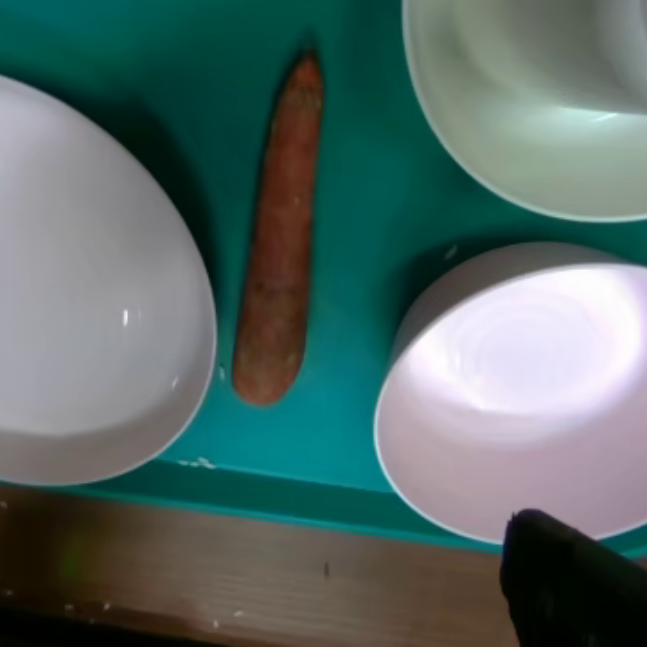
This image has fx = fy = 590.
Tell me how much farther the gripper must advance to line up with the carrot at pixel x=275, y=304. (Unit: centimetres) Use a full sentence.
Along where the gripper points, the separation between its tips and the carrot at pixel x=275, y=304 is 12.3 centimetres.
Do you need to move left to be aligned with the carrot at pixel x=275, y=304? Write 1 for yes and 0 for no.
0
